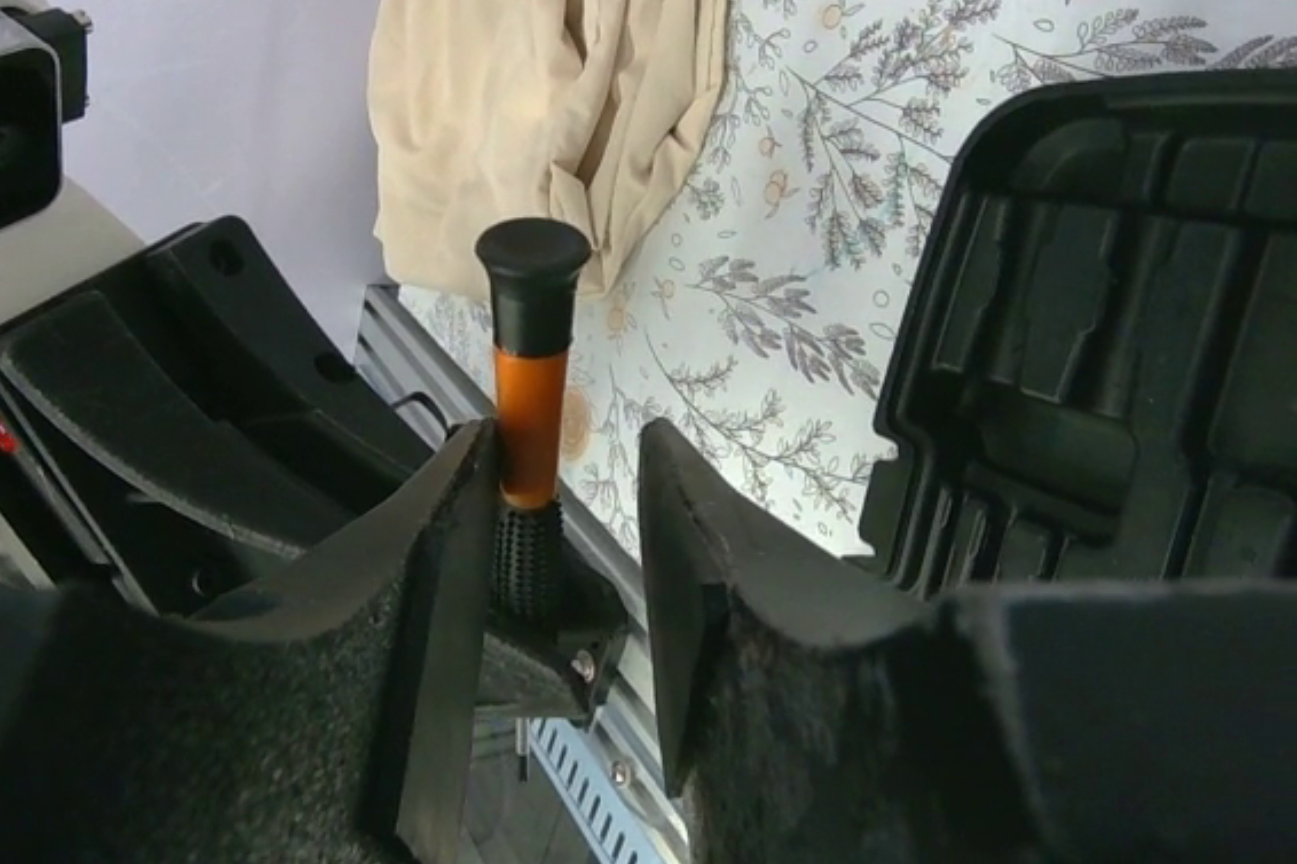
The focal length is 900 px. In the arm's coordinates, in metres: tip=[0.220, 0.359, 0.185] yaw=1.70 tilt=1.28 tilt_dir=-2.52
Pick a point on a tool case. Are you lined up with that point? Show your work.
Tool case: at (1091, 393)
Going straight down, the gripper lands at: (1093, 441)
Gap right in the picture ≈ 0.005 m
Gap up in the picture ≈ 0.013 m
Picture right, in the arm's axes = (cos(yaw), sin(yaw)) = (cos(1.70), sin(1.70)) = (-0.129, 0.992)
Picture up, in the arm's axes = (-sin(yaw), cos(yaw)) = (-0.992, -0.129)
Move = gap right * picture right + gap up * picture up = 0.005 * (-0.129, 0.992) + 0.013 * (-0.992, -0.129) = (-0.014, 0.003) m
Target = tip + move = (0.220, 0.359) + (-0.014, 0.003) = (0.206, 0.362) m
Distance to move = sqrt((-0.014)^2 + 0.003^2) = 0.014 m
Lined up (within 0.02 m)? 0.014 < 0.02, so yes
